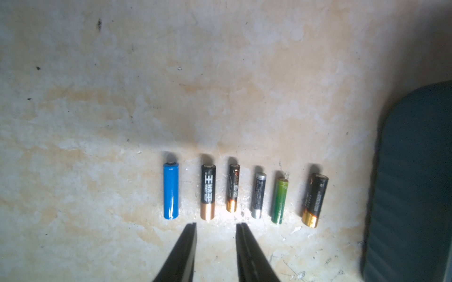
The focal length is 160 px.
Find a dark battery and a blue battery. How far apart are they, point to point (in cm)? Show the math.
Dark battery: at (234, 167), depth ≈ 14.5 cm
Blue battery: at (170, 166), depth ≈ 13.9 cm
Gap across the image ≈ 5.7 cm
Depth gap = 14.5 − 13.9 = 0.6 cm
Total distance = √(gap across the image² + depth gap²) = √(5.7² + 0.6²) = 5.7 cm
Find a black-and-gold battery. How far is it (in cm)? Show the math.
Position in the image: (207, 169)
Edge pixels: (207, 220), (208, 165)
Apparent size = √((208 − 207)² + (220 − 165)²) = 55 px
Real size ≈ 5.0 cm
Depth = focal length × real size ÷ apparent size = 160 × 5.0 ÷ 55 = 14.5 cm
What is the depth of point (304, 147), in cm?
15.5
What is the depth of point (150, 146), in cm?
14.8
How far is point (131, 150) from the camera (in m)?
0.148
